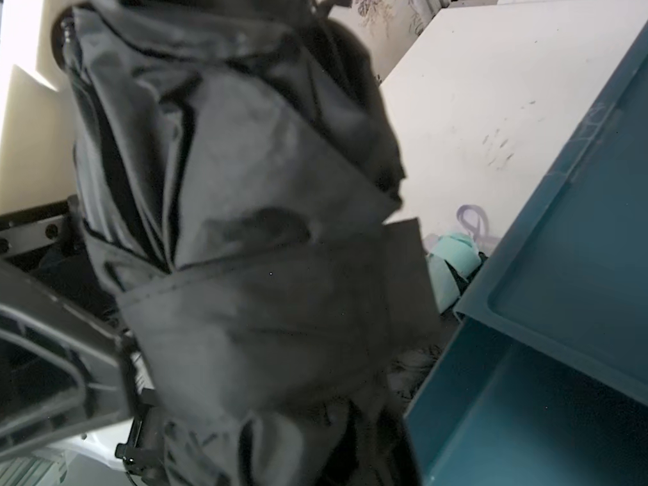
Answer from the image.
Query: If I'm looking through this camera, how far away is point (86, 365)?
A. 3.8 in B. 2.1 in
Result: A. 3.8 in
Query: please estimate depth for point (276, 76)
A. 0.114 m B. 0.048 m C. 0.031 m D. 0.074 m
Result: D. 0.074 m
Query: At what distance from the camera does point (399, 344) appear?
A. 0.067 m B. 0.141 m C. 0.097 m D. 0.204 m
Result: C. 0.097 m
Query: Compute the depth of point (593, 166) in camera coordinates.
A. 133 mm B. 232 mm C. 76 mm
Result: B. 232 mm
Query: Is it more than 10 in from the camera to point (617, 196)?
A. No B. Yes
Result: A. No
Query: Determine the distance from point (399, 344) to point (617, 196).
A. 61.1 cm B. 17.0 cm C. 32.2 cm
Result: B. 17.0 cm
